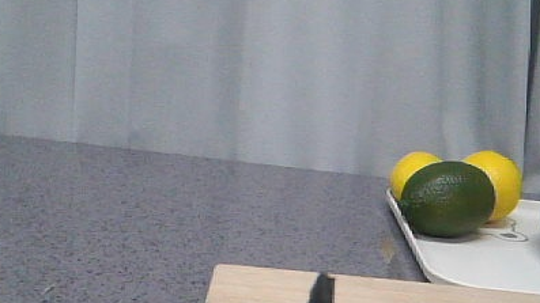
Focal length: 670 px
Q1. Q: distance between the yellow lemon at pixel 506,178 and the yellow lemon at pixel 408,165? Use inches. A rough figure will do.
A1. 4 inches

